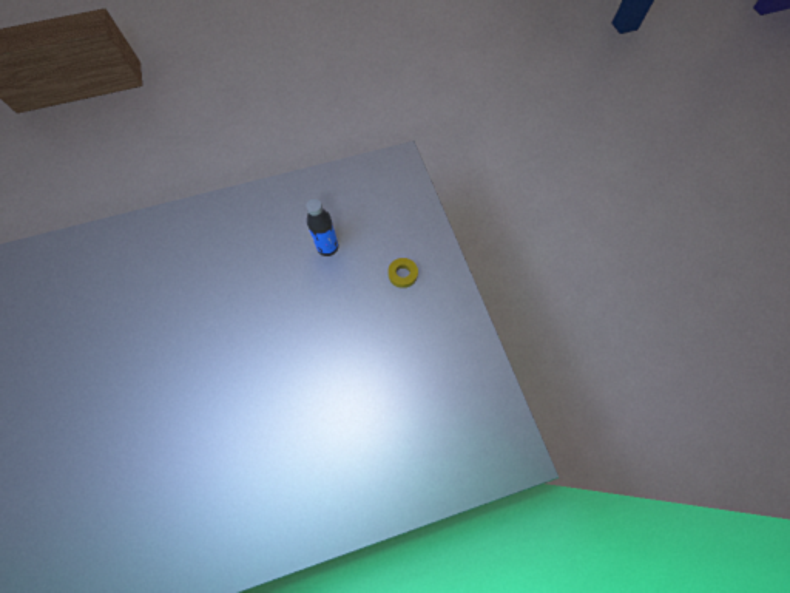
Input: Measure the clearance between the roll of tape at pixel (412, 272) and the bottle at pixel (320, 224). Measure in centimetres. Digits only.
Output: 13.2
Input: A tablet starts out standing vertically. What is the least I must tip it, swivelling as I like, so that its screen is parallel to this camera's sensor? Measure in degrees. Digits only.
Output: 67
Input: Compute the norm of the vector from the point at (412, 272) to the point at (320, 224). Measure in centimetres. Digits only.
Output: 22.7
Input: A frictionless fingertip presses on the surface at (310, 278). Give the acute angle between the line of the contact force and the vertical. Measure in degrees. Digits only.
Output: 0
